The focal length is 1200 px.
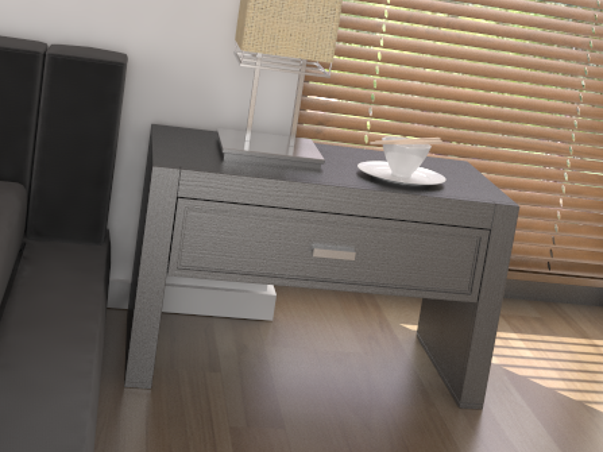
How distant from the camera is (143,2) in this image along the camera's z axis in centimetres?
254

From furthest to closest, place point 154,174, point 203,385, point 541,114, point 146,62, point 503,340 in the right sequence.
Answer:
point 541,114, point 503,340, point 146,62, point 203,385, point 154,174

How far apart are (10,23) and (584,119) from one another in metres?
1.44

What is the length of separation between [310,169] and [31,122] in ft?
1.81

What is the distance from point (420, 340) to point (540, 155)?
64cm

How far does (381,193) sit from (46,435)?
85 centimetres

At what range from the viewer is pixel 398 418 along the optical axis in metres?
2.31

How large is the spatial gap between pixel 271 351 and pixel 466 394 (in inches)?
17.0

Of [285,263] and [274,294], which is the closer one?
[285,263]

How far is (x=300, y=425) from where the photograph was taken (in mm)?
2223

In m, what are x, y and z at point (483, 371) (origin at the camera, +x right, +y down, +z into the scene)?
(0.36, 0.29, 2.38)

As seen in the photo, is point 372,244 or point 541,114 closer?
point 372,244

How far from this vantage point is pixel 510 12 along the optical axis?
2.94 meters

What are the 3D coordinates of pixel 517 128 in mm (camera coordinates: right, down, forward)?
(550, -247, 3010)

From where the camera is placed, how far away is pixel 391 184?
2322 mm

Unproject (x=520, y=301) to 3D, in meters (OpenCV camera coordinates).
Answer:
(0.58, 0.20, 3.15)

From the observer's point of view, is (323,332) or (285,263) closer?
(285,263)

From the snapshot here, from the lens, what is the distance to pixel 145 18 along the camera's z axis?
255 centimetres

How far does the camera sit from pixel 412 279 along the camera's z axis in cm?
231

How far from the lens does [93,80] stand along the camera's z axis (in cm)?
238

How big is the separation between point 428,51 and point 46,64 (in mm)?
977

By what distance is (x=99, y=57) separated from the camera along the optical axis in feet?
7.82

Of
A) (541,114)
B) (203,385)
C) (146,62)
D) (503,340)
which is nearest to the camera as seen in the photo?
(203,385)
